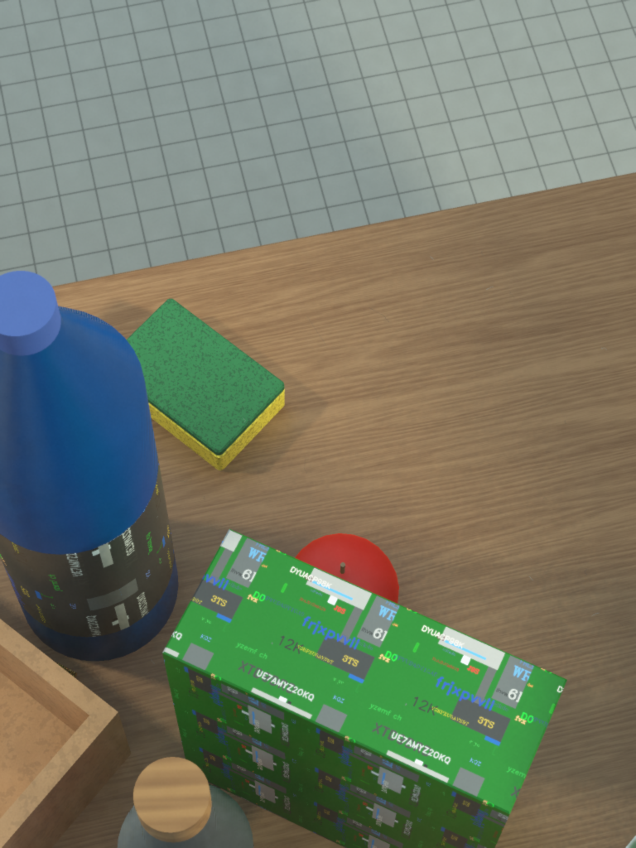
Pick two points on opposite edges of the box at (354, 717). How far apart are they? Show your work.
True size ~ 16.0 cm
Edge pixels: (171, 636), (518, 791)
Apparent size = sqrt((518 - 171)**2 + (791 - 636)**2) = 380 px
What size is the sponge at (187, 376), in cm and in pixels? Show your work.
True size ~ 9.2 cm
Edge pixels: (133, 334), (258, 432)
Apparent size = sqrt((258 - 133)**2 + (432 - 334)**2) = 159 px
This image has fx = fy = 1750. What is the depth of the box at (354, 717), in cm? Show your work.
Distance = focal length * true size / apparent size = 1750 * 16.0 / 380 = 73.7 cm
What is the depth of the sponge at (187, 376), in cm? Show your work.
Distance = focal length * true size / apparent size = 1750 * 9.2 / 159 = 101.3 cm
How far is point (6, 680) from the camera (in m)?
0.942
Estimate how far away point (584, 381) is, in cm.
102.9
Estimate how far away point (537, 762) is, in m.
0.928
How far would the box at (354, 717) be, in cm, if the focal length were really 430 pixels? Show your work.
Distance = focal length * true size / apparent size = 430 * 16.0 / 380 = 18.1 cm
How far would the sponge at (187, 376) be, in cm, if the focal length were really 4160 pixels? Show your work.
Distance = focal length * true size / apparent size = 4160 * 9.2 / 159 = 240.7 cm
